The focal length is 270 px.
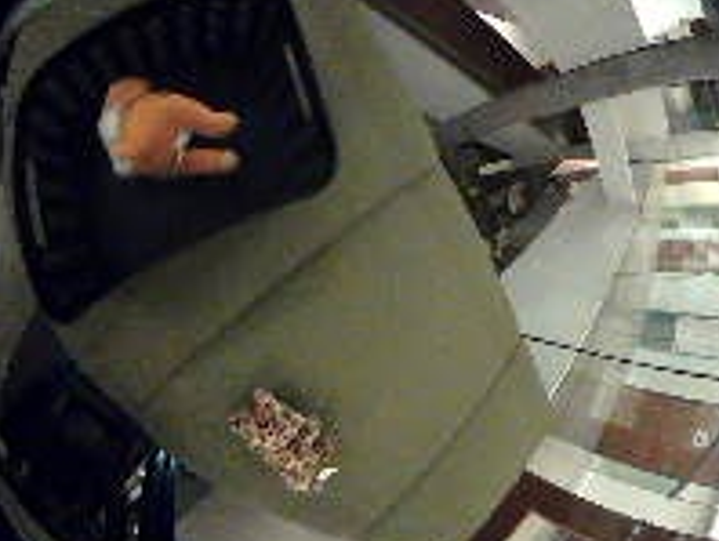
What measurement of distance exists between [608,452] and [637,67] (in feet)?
14.72

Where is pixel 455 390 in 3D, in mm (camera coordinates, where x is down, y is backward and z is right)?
(288, -588, 216)

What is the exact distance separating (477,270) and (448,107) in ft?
16.68

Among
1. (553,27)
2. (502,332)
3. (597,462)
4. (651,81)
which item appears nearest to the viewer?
(502,332)

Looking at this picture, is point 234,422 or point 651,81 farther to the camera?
point 651,81

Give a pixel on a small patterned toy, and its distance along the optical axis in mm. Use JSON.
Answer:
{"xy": [285, 437], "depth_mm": 353}

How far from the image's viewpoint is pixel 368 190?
0.47 meters

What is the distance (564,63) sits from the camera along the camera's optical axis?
2.62 metres

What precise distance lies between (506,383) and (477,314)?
271 millimetres

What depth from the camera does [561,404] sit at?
5.527 ft

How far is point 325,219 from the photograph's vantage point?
44.4cm

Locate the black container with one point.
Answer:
(63, 241)

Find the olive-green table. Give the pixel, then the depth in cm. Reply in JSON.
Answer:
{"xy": [361, 350], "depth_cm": 48.2}

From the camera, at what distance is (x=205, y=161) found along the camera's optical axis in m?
0.30

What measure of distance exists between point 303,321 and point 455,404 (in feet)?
1.40

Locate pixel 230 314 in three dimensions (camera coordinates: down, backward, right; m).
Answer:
(0.063, -0.397, -0.192)

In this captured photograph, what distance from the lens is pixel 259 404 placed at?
358mm

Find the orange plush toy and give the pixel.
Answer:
[165,132]

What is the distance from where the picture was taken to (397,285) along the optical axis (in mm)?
507

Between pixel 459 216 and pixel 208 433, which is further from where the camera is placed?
pixel 459 216

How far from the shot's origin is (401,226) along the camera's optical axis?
0.50m
